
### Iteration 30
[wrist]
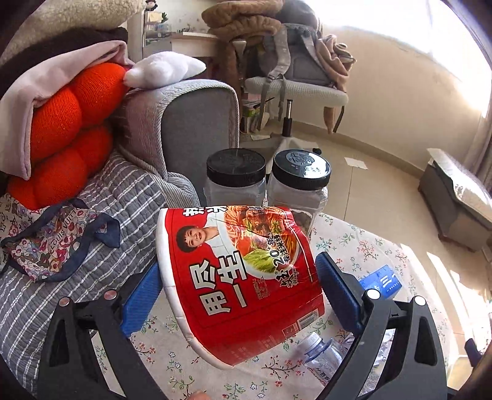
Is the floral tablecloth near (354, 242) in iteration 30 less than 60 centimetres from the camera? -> yes
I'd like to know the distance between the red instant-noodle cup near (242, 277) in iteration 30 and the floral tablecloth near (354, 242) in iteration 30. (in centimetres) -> 34.1

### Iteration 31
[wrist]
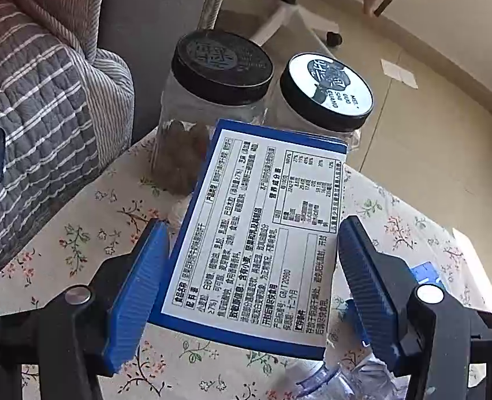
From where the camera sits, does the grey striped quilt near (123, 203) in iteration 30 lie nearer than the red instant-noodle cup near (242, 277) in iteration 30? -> no
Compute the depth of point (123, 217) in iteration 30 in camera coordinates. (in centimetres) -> 24.4
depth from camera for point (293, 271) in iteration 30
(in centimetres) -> 10.0
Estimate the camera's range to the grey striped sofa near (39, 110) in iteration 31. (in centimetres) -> 25.4
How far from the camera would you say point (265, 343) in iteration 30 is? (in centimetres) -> 8.7
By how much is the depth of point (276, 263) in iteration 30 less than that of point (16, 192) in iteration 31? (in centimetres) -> 16.4
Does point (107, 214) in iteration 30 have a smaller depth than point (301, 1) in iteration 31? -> yes
